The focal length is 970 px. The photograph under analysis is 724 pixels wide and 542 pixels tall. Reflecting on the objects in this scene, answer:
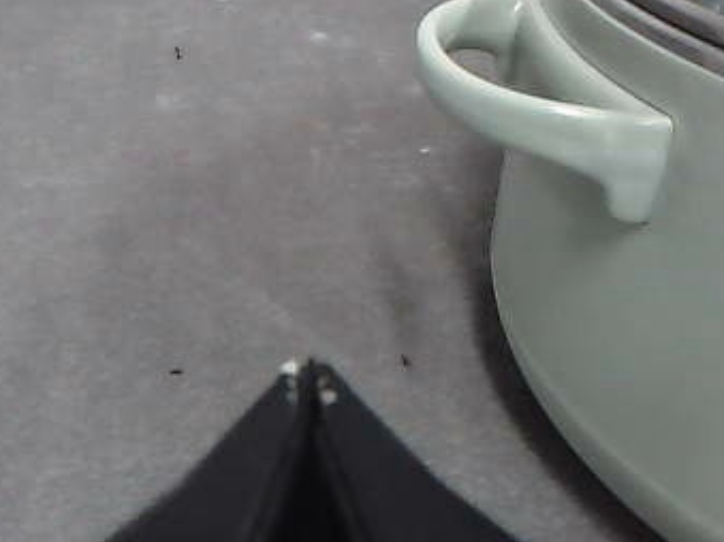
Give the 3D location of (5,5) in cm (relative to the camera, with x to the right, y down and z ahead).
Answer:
(-20.4, -15.2, 53.8)

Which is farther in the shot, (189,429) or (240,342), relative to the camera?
(240,342)

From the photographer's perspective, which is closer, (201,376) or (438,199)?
(201,376)

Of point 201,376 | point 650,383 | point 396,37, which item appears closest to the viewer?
point 650,383

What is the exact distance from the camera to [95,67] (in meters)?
0.47

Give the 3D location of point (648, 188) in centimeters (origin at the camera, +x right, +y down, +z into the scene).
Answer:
(5.7, -1.6, 19.5)

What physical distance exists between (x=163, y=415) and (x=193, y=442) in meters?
0.01

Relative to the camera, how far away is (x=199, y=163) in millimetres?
403

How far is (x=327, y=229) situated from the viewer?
367 millimetres

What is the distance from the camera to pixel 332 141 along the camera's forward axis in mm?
420

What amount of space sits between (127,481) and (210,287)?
8.7 cm

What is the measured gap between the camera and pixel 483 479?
0.28m

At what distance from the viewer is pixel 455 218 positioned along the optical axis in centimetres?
37.6

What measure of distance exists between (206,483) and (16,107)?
0.38 m

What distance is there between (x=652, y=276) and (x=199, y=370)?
0.15 m

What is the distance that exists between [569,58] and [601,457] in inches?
3.81

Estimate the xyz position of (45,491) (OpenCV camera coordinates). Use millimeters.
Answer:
(-86, 60, 265)

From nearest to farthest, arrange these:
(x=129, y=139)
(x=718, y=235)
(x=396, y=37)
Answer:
(x=718, y=235), (x=129, y=139), (x=396, y=37)

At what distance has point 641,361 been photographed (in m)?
0.22

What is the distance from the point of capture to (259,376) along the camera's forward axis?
30.3 centimetres

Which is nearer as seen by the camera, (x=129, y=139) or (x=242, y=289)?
(x=242, y=289)

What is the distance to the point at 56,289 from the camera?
333 millimetres

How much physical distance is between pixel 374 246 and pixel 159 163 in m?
0.11
